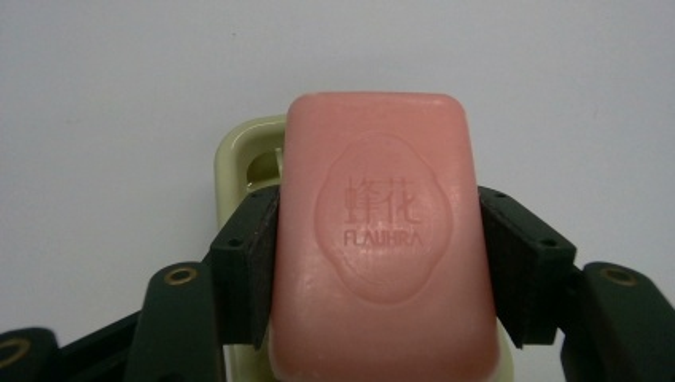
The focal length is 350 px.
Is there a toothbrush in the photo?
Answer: No, there is no toothbrush in view.
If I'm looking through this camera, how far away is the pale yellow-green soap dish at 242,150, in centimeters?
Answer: 13.6 cm
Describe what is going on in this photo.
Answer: A pink bar of soap stamped with Chinese characters and Latin lettering sits between the dark jaws of a gripper. Below it is a pale yellow-green dish on a plain, light grey surface.
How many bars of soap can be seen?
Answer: One bar
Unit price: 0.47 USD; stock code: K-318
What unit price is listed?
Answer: 0.47 USD
